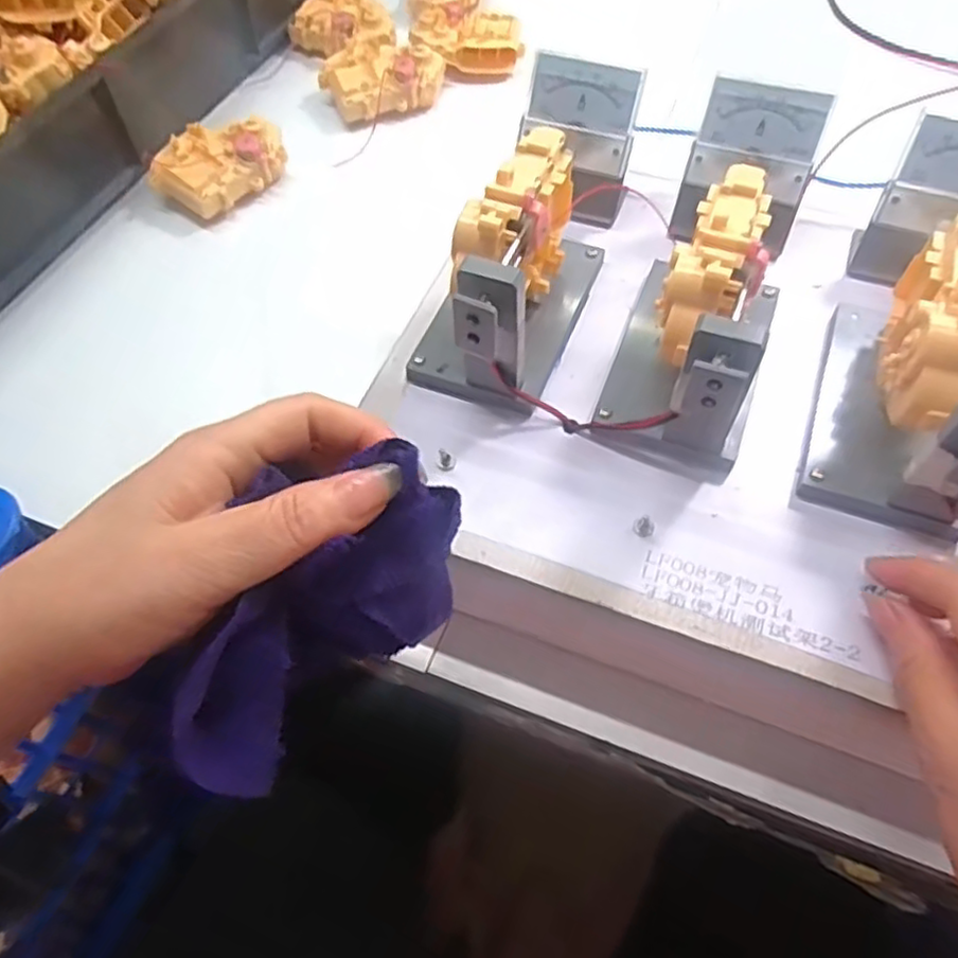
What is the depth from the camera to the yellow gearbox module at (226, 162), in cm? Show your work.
Edge pixels: (162, 196), (279, 129)
True size across the line of sight ≈ 10.4 cm
Apparent size = √((279 - 162)² + (196 - 129)²) = 135 px
Focal length ≈ 710 px
Depth = focal length · true size / apparent size = 710 · 10.4 / 135 = 54.7 cm
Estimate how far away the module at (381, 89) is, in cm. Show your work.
Edge pixels: (319, 86), (443, 59)
True size across the line of sight ≈ 10.9 cm
Apparent size = √((443 - 319)² + (86 - 59)²) = 127 px
Depth = focal length · true size / apparent size = 710 · 10.9 / 127 = 60.9 cm
